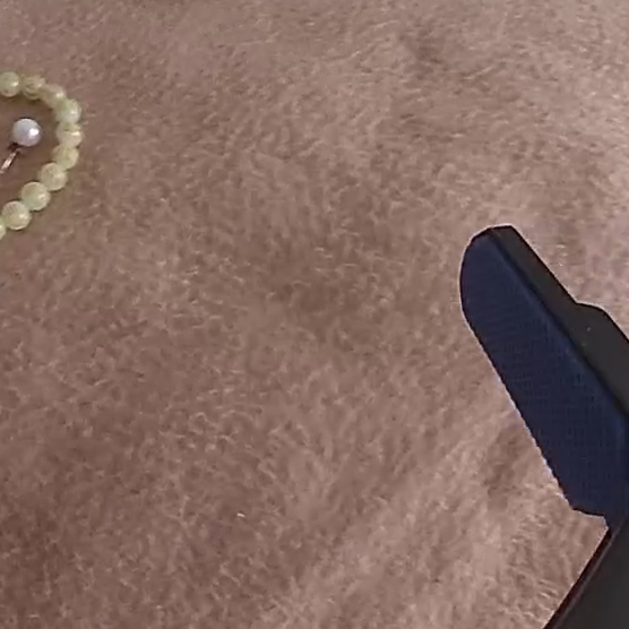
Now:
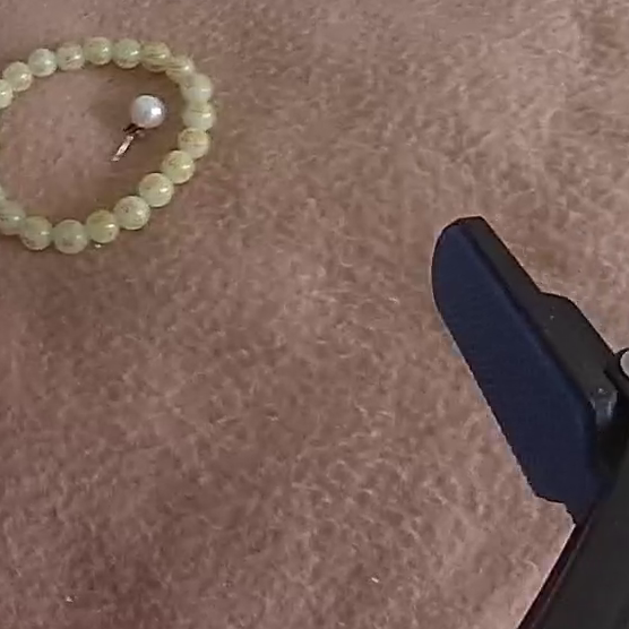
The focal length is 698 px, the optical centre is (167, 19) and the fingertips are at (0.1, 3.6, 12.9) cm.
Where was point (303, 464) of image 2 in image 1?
[169, 416]
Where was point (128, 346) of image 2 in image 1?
[16, 326]
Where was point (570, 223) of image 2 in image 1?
[391, 211]
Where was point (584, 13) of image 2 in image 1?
[410, 35]
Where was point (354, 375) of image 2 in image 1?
[208, 341]
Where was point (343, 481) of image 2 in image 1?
[204, 430]
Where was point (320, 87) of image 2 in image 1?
[172, 107]
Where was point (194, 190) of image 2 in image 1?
[66, 195]
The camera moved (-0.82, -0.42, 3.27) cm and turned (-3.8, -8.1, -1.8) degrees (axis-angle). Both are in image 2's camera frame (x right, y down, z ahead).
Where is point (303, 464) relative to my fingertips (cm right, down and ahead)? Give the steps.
Same point in image 1: (169, 416)
Lens distortion: too large to triangulate
Depth by eye ≈ 11.3 cm
Right of the camera ≈ 2.6 cm
Down from the camera ≈ 8.6 cm
From the fingertips = (right, down, depth) - fingertips = (2.6, 8.6, 11.3) - (0.1, 3.6, 12.9) = (2.5, 5.0, -1.6) cm
If I closed now, would that point be between the fingertips? no
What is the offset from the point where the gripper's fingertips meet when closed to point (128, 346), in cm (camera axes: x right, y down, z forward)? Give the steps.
Same point in image 1: (16, 326)
Lens distortion: noticeable, but triangulation still works here
Without the rotation = (16, 326) rotated by (3.8, 8.1, 1.8) degrees = (111, 263)
Parallax in y = 263 - 346 = -83 px
Pixels from centre = 263 - 19 = 244 px
Depth = (focal length * move down - pixels from centre * move ahead) / parallax = (698 * (-0.42) - 244 * 3.27) / (-83) = (-293.16 - 797.88) / (-83) = -1091.04 / (-83) = 13.1 cm
Right of the camera ≈ -0.8 cm
Down from the camera ≈ 6.7 cm
From the fingertips = (right, down, depth) - fingertips = (-0.8, 6.7, 13.1) - (0.1, 3.6, 12.9) = (-0.9, 3.1, 0.2) cm
If I closed now, would that point be between the fingertips? no
